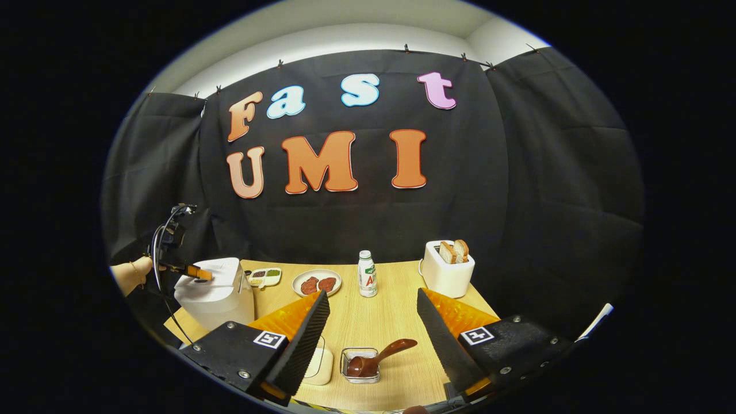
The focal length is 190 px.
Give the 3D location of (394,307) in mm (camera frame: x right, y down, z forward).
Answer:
(78, 349, 502)

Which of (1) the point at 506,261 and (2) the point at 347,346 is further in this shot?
(1) the point at 506,261

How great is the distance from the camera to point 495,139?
755 millimetres

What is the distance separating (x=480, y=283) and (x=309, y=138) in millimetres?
1359

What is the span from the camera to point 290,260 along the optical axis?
96.7 cm

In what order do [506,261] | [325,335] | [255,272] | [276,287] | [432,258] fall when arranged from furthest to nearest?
1. [506,261]
2. [255,272]
3. [276,287]
4. [432,258]
5. [325,335]

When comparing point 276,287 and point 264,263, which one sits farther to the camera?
point 264,263

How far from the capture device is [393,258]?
93.4 centimetres

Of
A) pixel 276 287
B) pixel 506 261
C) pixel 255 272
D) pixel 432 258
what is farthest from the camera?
pixel 506 261

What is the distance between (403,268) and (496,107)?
1130 millimetres

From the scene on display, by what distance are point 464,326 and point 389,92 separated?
3.241 ft

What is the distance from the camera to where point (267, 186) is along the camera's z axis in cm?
85.2

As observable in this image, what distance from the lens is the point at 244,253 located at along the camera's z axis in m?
1.012

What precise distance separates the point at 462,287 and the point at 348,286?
418 millimetres

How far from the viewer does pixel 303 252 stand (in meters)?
0.942

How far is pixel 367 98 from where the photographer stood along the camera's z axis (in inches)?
29.06

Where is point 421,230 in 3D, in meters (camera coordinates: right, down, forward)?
(0.263, 0.116, 0.893)

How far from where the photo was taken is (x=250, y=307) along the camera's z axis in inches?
16.34

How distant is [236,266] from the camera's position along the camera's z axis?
44.8cm

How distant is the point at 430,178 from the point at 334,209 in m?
0.491

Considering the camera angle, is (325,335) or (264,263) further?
(264,263)

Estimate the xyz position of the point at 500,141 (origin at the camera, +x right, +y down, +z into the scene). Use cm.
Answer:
(72.7, -43.7, 75.5)

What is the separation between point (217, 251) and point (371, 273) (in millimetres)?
1163
